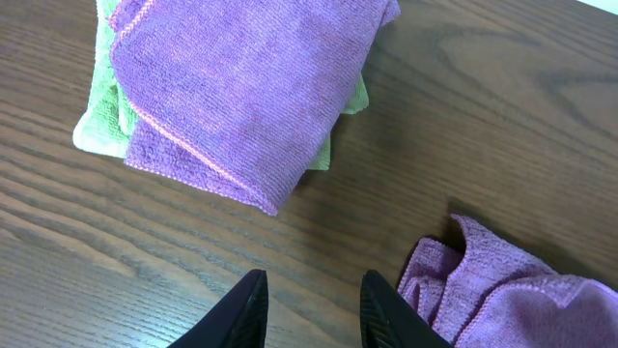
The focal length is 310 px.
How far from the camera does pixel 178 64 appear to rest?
163mm

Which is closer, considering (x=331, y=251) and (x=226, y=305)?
(x=226, y=305)

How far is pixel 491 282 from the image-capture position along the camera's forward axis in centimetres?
19.1

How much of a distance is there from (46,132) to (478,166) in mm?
316

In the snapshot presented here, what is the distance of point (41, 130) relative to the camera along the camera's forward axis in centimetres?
21.3

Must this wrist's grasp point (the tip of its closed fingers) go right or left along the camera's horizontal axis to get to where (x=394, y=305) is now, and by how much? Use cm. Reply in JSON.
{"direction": "right", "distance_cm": 1.9}

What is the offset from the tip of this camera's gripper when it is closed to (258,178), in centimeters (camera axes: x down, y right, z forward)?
(-3.2, -2.6, 6.3)

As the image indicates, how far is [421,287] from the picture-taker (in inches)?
7.67

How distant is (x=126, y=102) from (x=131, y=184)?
0.193ft

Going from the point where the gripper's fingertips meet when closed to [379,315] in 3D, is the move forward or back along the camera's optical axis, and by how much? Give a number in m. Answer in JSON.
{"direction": "back", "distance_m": 0.025}

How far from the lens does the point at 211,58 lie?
165 millimetres

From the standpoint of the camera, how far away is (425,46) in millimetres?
265

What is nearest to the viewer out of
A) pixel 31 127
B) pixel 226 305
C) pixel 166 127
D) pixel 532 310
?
pixel 226 305

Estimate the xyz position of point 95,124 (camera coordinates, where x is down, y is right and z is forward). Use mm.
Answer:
(-30, -131, 187)

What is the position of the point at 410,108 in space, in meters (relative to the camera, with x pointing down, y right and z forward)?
(-0.053, 0.079, 0.250)

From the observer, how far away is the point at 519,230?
237mm

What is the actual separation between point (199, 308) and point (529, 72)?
32.4 centimetres

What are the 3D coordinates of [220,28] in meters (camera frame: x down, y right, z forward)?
(-0.077, -0.048, 0.163)

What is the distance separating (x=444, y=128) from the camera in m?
0.250

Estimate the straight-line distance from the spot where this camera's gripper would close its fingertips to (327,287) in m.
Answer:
0.125

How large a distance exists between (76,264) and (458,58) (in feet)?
1.061

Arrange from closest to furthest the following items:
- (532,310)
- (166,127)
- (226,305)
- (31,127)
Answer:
(226,305) < (166,127) < (532,310) < (31,127)

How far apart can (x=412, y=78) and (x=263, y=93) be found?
14.3 centimetres

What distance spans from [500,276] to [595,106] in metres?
0.196

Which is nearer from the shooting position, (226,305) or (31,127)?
(226,305)

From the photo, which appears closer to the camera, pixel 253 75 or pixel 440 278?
pixel 253 75

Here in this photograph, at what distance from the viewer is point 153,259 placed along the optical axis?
0.666 ft
